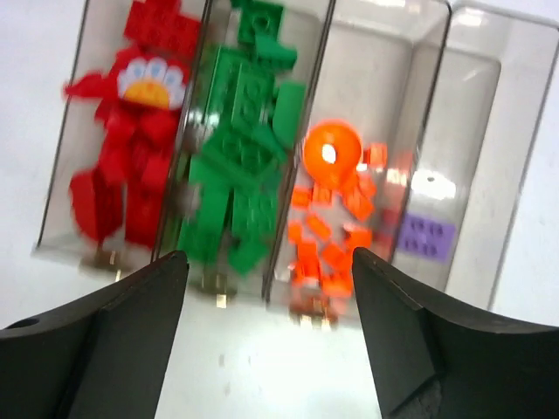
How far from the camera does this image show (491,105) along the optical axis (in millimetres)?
290

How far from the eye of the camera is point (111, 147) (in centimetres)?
25.0

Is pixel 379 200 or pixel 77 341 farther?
pixel 379 200

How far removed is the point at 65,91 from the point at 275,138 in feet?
0.471

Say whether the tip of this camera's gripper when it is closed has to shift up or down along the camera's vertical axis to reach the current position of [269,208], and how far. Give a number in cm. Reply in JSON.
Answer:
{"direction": "up", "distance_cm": 2.2}

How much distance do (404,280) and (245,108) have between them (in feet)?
0.646

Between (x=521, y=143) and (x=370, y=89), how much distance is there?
0.139 m

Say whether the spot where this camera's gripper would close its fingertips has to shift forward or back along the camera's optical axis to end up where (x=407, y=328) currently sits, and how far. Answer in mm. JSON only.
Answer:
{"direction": "back", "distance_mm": 64}

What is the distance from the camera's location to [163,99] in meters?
0.247

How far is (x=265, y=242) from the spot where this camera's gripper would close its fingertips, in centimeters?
11.0

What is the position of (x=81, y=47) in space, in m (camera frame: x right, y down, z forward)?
(-0.164, -0.136, 0.281)

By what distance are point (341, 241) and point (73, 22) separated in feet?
0.939

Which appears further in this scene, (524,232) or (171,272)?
(524,232)

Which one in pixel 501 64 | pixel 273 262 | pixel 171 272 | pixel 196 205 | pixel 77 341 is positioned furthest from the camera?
pixel 501 64

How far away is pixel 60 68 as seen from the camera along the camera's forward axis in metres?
0.282

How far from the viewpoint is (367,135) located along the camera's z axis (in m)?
0.290

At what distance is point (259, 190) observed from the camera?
0.245 metres

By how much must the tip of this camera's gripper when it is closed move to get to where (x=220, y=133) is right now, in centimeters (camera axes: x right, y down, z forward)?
(-3.7, -7.4, 9.3)

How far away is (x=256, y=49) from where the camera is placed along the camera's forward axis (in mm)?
252

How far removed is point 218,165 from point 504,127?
0.798 ft

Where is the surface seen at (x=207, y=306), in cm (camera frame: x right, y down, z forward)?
(-6.4, 8.2, 29.9)

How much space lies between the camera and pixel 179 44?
0.855 ft

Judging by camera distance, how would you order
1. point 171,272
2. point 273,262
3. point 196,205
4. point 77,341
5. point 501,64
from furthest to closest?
1. point 501,64
2. point 196,205
3. point 273,262
4. point 171,272
5. point 77,341

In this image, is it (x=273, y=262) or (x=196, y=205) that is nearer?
(x=273, y=262)

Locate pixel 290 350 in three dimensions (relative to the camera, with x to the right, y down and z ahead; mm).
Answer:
(8, 122, 304)

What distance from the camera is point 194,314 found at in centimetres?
29.9

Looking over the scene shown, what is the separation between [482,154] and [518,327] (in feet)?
0.899
